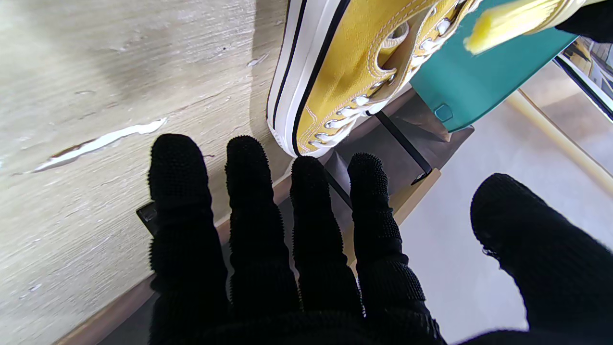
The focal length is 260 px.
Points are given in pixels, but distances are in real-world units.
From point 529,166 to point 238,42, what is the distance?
2.956 feet

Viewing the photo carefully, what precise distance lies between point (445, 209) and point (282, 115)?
538mm

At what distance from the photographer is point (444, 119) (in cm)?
47.0

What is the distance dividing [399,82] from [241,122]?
0.124 m

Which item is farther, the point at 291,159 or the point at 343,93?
the point at 291,159

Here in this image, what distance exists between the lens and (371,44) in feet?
0.407

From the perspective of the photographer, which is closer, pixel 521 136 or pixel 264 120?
pixel 264 120

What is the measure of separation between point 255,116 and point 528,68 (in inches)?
16.12

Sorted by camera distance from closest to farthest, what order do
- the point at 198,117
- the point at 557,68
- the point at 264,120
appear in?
the point at 198,117 < the point at 264,120 < the point at 557,68

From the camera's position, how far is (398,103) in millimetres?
690

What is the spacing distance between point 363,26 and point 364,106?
77mm

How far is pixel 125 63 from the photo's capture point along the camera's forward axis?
4.10 inches

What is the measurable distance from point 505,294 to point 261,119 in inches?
24.50

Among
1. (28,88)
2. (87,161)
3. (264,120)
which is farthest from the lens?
(264,120)

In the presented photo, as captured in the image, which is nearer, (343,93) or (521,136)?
(343,93)

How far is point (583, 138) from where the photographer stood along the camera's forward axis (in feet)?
2.728

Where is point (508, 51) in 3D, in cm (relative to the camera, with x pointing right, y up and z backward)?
(30.1, 18.0, -37.9)

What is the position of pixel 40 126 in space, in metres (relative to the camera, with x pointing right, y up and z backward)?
(-0.102, 0.018, -0.101)

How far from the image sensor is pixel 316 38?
0.135m

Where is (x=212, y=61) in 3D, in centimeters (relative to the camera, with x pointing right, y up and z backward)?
(-4.9, 5.8, -13.7)

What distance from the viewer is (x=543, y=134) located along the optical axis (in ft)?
2.658

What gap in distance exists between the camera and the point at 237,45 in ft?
0.458

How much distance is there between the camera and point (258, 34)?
0.471 ft
